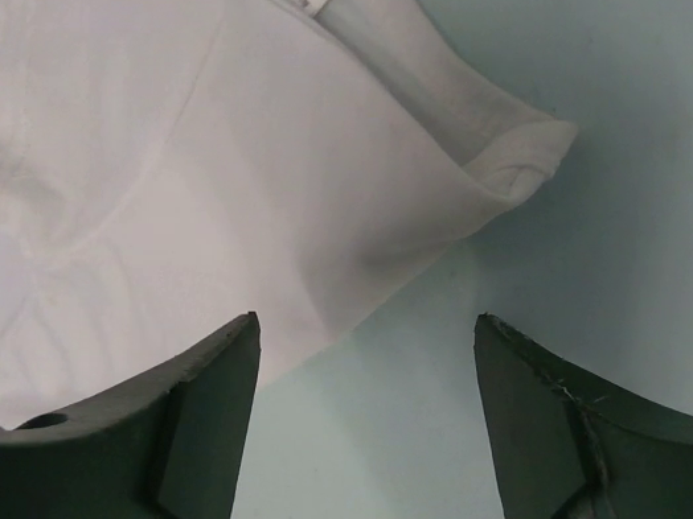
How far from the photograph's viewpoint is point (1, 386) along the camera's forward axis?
1.210 feet

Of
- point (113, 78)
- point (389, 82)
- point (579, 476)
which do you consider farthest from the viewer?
point (113, 78)

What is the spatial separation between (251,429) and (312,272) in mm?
83

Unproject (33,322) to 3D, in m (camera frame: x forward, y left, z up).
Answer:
(0.313, 0.186, -0.038)

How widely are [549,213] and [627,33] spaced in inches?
1.70

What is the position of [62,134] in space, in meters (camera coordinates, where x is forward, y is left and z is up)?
(0.242, 0.129, 0.057)

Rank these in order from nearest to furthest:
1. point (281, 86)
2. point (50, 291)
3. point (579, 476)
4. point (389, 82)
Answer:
point (579, 476), point (389, 82), point (281, 86), point (50, 291)

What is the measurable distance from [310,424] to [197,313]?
67 millimetres

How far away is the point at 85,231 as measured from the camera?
9.93 inches

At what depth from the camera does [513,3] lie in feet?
0.399

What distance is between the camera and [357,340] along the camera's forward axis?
0.173 metres

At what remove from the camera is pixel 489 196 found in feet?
0.387

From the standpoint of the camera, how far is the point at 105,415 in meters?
0.080

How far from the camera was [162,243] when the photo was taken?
222 millimetres

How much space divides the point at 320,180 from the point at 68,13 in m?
0.138

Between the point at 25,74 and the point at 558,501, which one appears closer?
the point at 558,501

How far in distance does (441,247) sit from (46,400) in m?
0.302

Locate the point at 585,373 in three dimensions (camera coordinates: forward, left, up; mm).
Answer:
(96, -46, -22)

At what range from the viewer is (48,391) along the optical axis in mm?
327

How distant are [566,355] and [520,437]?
41 millimetres

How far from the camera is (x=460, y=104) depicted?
135mm

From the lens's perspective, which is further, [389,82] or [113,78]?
[113,78]

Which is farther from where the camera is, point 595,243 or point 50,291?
point 50,291
